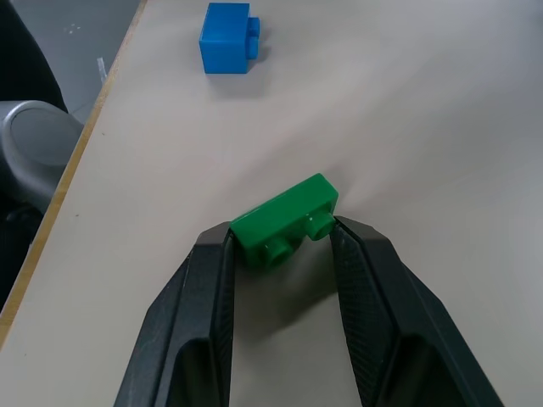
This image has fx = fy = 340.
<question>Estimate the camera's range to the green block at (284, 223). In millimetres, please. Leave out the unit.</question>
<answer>89</answer>
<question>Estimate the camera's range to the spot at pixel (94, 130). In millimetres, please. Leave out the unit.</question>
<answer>128</answer>
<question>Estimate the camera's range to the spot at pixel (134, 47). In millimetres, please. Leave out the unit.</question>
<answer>158</answer>
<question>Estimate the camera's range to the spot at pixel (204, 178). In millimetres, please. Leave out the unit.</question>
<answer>117</answer>
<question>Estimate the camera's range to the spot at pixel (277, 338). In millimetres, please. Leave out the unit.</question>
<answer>89</answer>
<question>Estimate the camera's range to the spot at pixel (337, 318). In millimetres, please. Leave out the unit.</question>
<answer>91</answer>
